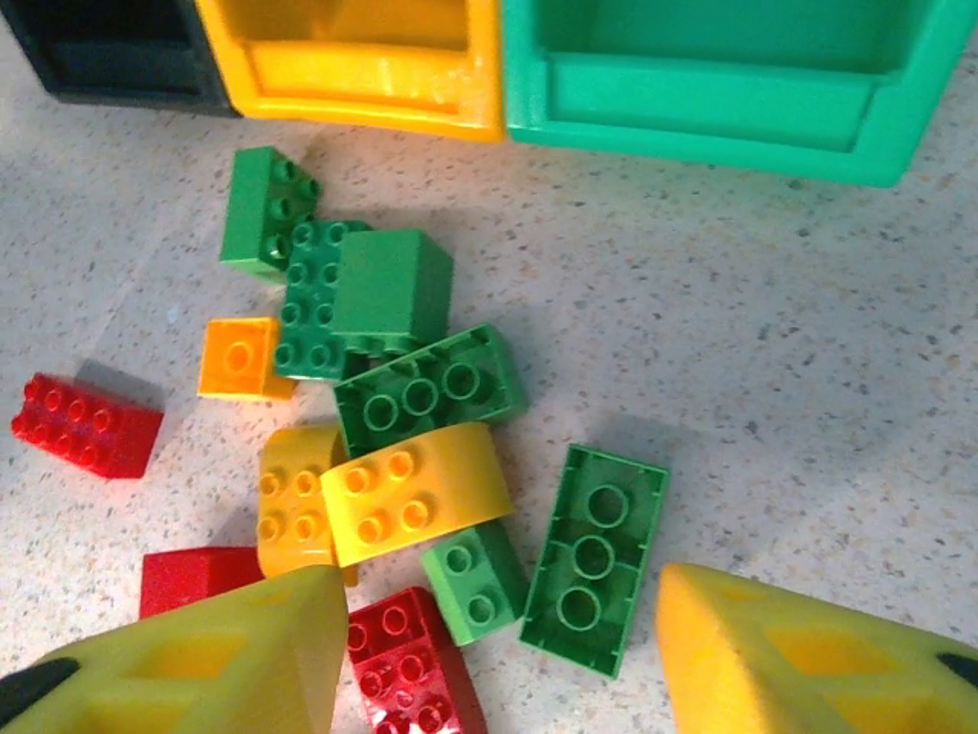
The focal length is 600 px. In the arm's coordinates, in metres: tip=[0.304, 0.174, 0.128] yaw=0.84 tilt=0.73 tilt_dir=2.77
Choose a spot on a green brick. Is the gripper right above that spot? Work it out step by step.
Green brick: at (474, 569)
Going straight down, the gripper lands at: (594, 549)
Error right in the image ≈ -0.037 m
Error up in the image ≈ -0.007 m
Image right, in the arm's axes = (cos(yaw), sin(yaw)) = (cos(0.84), sin(0.84)) = (0.667, 0.745)
Image up, in the arm's axes = (-sin(yaw), cos(yaw)) = (-0.745, 0.667)
Move = error right * image right + error up * image up = -0.037 * (0.667, 0.745) + (-0.007) * (-0.745, 0.667) = (-0.019, -0.032) m
New position = tip + move = (0.304, 0.174) + (-0.019, -0.032) = (0.285, 0.142) m
Distance to move = sqrt((-0.019)^2 + (-0.032)^2) = 0.037 m
Lined up (within 0.02 m)? 0.037 >= 0.02, so no
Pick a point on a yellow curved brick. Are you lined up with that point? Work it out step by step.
Yellow curved brick: at (436, 482)
Going straight down, the gripper lands at: (594, 549)
Error right in the image ≈ -0.045 m
Error up in the image ≈ 0.020 m
Image right, in the arm's axes = (cos(yaw), sin(yaw)) = (cos(0.84), sin(0.84)) = (0.667, 0.745)
Image up, in the arm's axes = (-sin(yaw), cos(yaw)) = (-0.745, 0.667)
Move = error right * image right + error up * image up = -0.045 * (0.667, 0.745) + 0.020 * (-0.745, 0.667) = (-0.045, -0.020) m
New position = tip + move = (0.304, 0.174) + (-0.045, -0.020) = (0.259, 0.154) m
Distance to move = sqrt((-0.045)^2 + (-0.020)^2) = 0.049 m
Lined up (within 0.02 m)? 0.049 >= 0.02, so no
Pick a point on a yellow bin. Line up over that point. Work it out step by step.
Yellow bin: at (402, 64)
Going straight down, the gripper lands at: (594, 549)
Error right in the image ≈ -0.054 m
Error up in the image ≈ 0.162 m
Image right, in the arm's axes = (cos(yaw), sin(yaw)) = (cos(0.84), sin(0.84)) = (0.667, 0.745)
Image up, in the arm's axes = (-sin(yaw), cos(yaw)) = (-0.745, 0.667)
Move = error right * image right + error up * image up = -0.054 * (0.667, 0.745) + 0.162 * (-0.745, 0.667) = (-0.157, 0.068) m
New position = tip + move = (0.304, 0.174) + (-0.157, 0.068) = (0.147, 0.242) m
Distance to move = sqrt((-0.157)^2 + 0.068^2) = 0.171 m
Lined up to begin with (within 0.02 m)? 0.171 >= 0.02, so no
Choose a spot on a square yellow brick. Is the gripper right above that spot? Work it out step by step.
Square yellow brick: at (239, 344)
Going straight down, the gripper lands at: (594, 549)
Error right in the image ≈ -0.138 m
Error up in the image ≈ 0.076 m
Image right, in the arm's axes = (cos(yaw), sin(yaw)) = (cos(0.84), sin(0.84)) = (0.667, 0.745)
Image up, in the arm's axes = (-sin(yaw), cos(yaw)) = (-0.745, 0.667)
Move = error right * image right + error up * image up = -0.138 * (0.667, 0.745) + 0.076 * (-0.745, 0.667) = (-0.149, -0.052) m
New position = tip + move = (0.304, 0.174) + (-0.149, -0.052) = (0.155, 0.122) m
Distance to move = sqrt((-0.149)^2 + (-0.052)^2) = 0.158 m
Lined up (within 0.02 m)? 0.158 >= 0.02, so no
